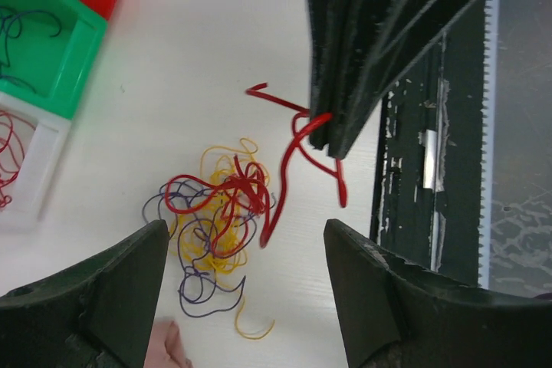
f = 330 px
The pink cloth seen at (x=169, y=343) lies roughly 25.4 centimeters from the fingertips.
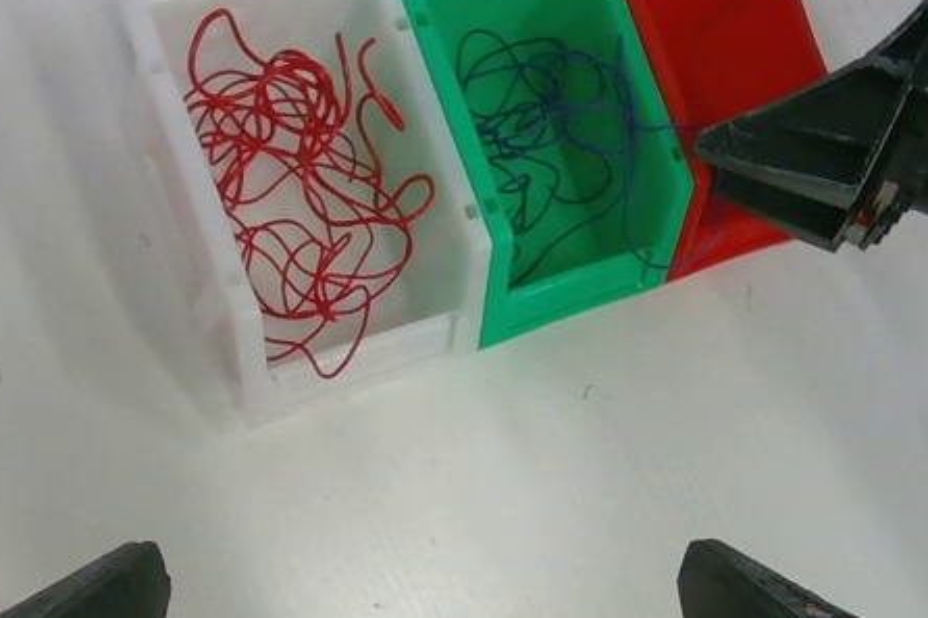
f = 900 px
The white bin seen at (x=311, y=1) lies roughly 31.9 centimeters from the fingertips.
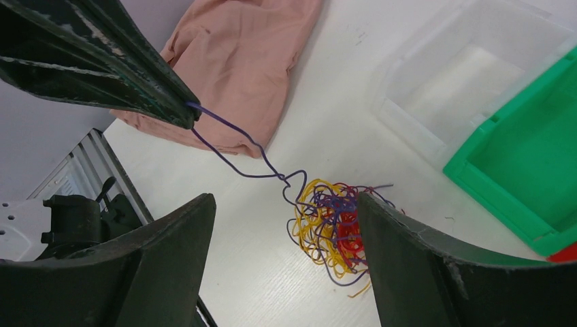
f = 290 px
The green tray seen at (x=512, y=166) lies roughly 31.4 centimeters from the fingertips.
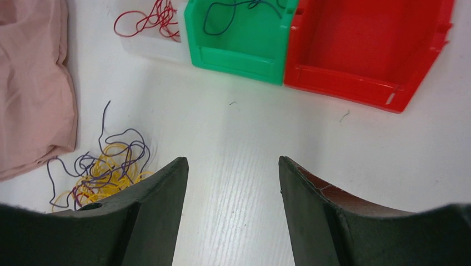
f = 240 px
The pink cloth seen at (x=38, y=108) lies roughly 44.1 centimeters from the fingertips.
